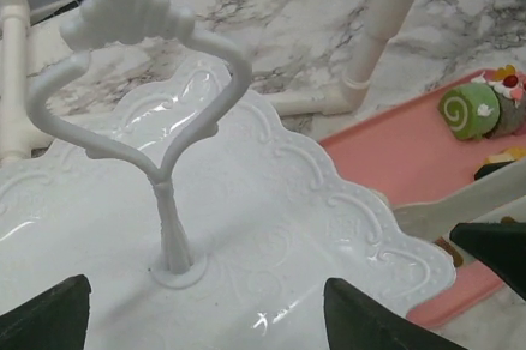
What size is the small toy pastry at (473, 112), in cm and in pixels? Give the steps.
True size ≈ 6.0 cm
Opposite edges: (457, 86), (486, 133)
Size in pixels = √((486 − 457)² + (133 − 86)²) = 55 px
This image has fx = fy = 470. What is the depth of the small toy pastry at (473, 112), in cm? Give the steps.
Distance = focal length × true size / size in pixels = 470 × 6.0 / 55 = 51.3 cm
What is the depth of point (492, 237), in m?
0.261
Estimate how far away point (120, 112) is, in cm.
20.3
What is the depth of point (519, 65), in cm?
58.7
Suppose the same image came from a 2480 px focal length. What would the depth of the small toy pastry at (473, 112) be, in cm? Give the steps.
Distance = focal length × true size / size in pixels = 2480 × 6.0 / 55 = 270.5 cm
